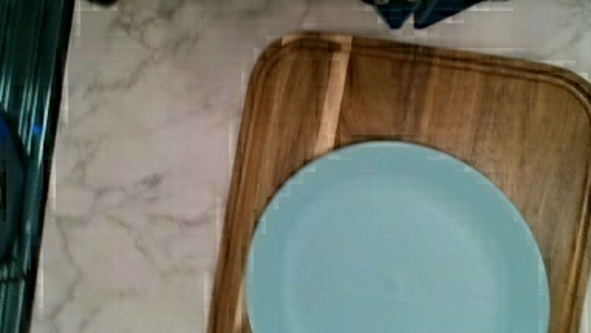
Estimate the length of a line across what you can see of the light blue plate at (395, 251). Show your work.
True size ~ 23.3 cm
Opposite edges: (254, 237), (532, 237)
Size in the image = 532 - 254 = 278 px
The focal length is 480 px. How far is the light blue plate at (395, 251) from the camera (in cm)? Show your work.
Distance from the camera = focal length * true size / size in the image = 480 * 23.3 / 278 = 40.2 cm
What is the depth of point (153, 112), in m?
0.49
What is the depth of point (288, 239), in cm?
43.1
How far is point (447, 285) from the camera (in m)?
0.41
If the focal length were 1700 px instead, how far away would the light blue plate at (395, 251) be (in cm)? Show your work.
Distance from the camera = focal length * true size / size in the image = 1700 * 23.3 / 278 = 142.5 cm
